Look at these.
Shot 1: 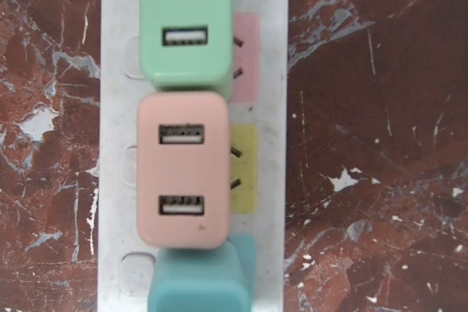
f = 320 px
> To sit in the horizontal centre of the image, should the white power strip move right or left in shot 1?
right
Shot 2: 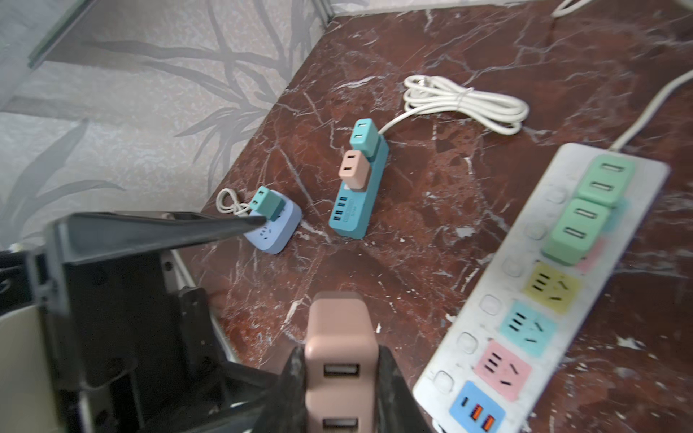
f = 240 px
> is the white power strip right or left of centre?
right
